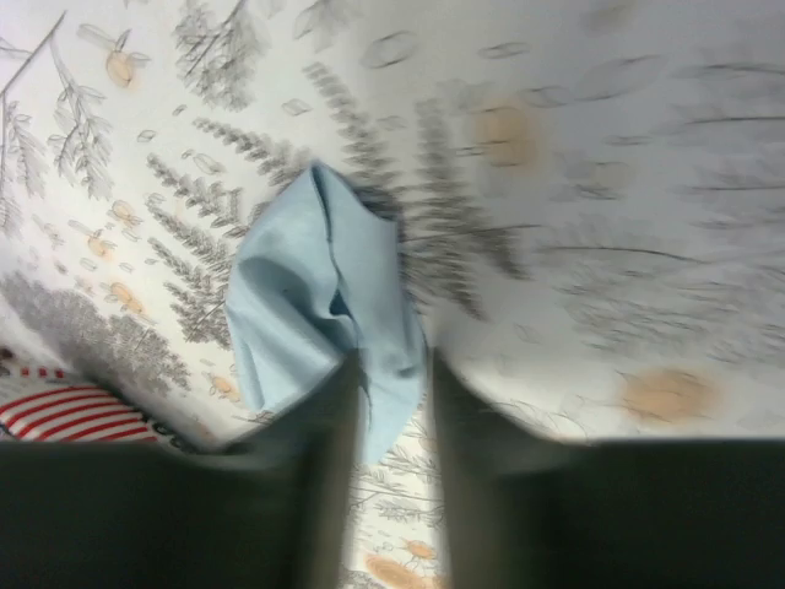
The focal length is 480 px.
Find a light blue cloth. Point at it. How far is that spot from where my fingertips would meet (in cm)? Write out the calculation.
Where the fingertips would meet: at (391, 362), depth ≈ 14.9 cm
Light blue cloth: at (317, 293), depth ≈ 15.0 cm
Forward = object depth − fingertip depth = 15.0 − 14.9 = 0.1 cm
Right of the fingertips ≈ -2.3 cm
Down from the fingertips ≈ -2.1 cm
Straight-line distance = √(forward² + right² + down²) = √(0.1² + (-2.3)² + (-2.1)²) = 3.1 cm
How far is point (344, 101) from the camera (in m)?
0.110
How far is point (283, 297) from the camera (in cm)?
15.4
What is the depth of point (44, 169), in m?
0.175
